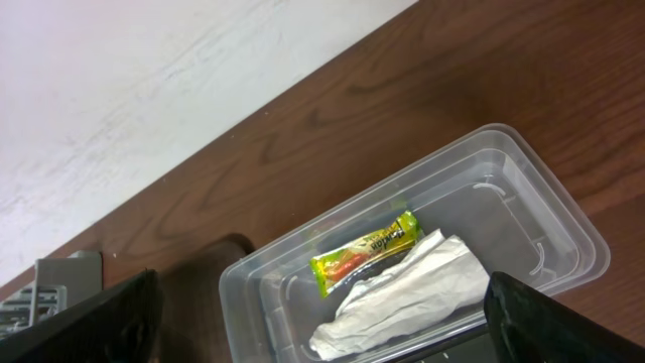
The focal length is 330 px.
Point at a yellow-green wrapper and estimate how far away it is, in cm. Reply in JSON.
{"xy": [337, 263], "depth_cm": 36.7}
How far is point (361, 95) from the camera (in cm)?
46.1
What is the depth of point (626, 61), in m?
0.32
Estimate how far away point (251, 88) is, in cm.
50.4
